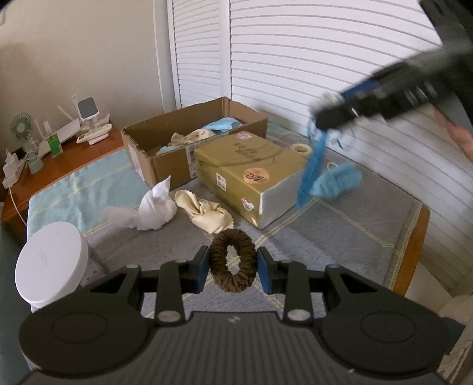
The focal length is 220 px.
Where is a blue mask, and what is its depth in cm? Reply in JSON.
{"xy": [340, 179], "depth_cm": 27.4}
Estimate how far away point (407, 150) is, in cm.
28.7
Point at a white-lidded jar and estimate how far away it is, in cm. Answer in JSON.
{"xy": [51, 260], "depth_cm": 14.4}
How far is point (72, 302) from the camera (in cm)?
5.5
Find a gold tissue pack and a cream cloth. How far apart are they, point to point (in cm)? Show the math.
Gold tissue pack: at (251, 175), depth ≈ 24.2 cm
Cream cloth: at (206, 211), depth ≈ 25.4 cm
Gap across the image ≈ 6.5 cm
Depth gap = 25.4 − 24.2 = 1.2 cm
Total distance = √(gap across the image² + depth gap²) = √(6.5² + 1.2²) = 6.6 cm
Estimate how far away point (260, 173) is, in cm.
24.4
